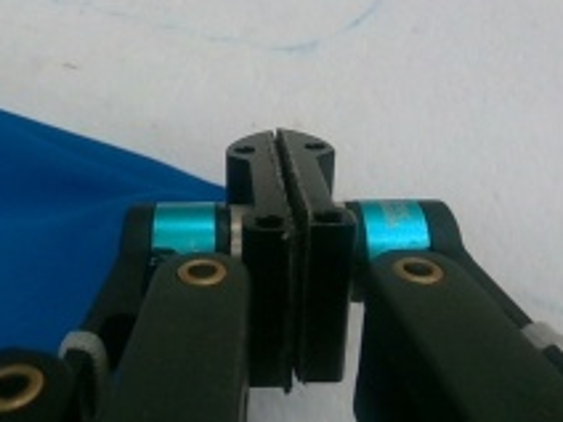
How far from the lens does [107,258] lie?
0.140 m

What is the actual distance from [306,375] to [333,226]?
25 millimetres

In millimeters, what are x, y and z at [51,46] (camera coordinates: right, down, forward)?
(-78, -56, 187)

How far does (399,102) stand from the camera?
0.548 ft

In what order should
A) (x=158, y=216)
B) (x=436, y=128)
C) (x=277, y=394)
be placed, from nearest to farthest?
(x=158, y=216)
(x=277, y=394)
(x=436, y=128)

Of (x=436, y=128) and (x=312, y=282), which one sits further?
(x=436, y=128)

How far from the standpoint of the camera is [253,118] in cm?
16.8

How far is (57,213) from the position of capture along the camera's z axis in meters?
0.150

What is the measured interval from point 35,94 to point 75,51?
20 millimetres

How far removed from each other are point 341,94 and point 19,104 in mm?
101

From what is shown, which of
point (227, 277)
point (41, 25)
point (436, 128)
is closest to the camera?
point (227, 277)

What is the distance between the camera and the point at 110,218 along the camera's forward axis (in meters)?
0.145

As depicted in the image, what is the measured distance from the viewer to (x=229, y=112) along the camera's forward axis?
0.555 feet

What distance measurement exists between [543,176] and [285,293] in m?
0.096

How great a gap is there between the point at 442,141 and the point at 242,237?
9.2 cm

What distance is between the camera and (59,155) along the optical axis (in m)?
0.155

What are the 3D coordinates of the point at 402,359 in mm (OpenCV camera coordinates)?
(13, 17, 68)

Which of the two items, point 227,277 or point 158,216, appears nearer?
point 227,277

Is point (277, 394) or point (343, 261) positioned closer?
point (343, 261)

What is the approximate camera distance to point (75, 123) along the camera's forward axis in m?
0.172

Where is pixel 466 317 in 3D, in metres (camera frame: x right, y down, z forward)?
(0.021, 0.012, 0.069)

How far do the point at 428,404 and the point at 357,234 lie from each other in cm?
3.5

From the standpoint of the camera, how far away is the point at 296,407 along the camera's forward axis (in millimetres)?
133
